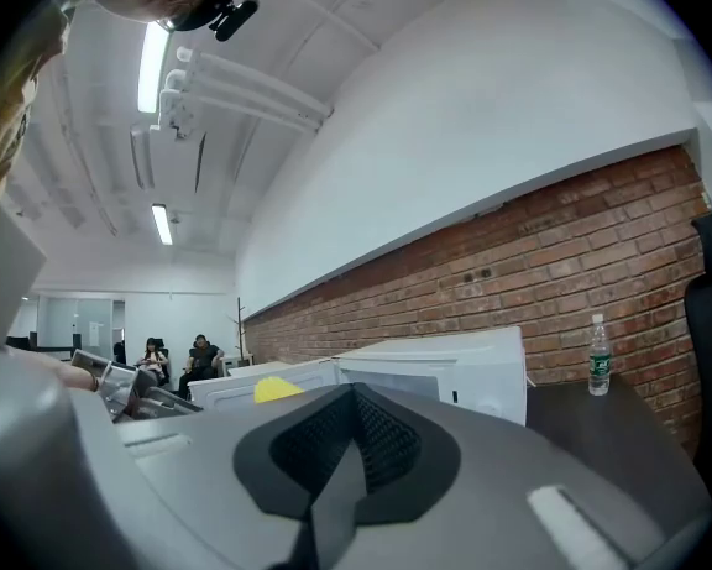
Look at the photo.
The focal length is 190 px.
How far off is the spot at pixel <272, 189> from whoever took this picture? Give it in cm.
213.2

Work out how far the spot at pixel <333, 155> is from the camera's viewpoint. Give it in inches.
46.8

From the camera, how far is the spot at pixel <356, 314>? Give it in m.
1.147

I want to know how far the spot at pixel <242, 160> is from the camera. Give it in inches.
71.5

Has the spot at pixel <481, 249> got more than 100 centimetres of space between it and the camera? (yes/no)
no

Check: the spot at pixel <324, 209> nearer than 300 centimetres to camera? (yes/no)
yes

